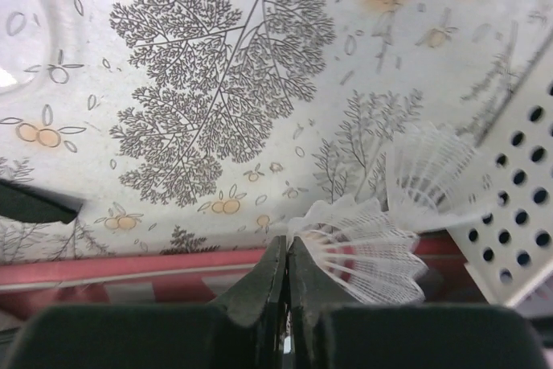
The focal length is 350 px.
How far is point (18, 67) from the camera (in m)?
0.135
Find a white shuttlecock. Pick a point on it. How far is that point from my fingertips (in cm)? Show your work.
Where the fingertips would meet: pixel (287, 239), depth: about 14.9 cm
White shuttlecock: pixel (438, 181), depth: about 22.0 cm
Forward = object depth - fingertip depth = 22.0 - 14.9 = 7.1 cm
Right of the fingertips: about 9.5 cm
Down from the fingertips: about -2.8 cm
Straight-line distance = sqrt(forward^2 + right^2 + down^2) = sqrt(7.1^2 + 9.5^2 + (-2.8)^2) = 12.2 cm
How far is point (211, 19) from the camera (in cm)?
13.9
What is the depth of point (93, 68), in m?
0.141
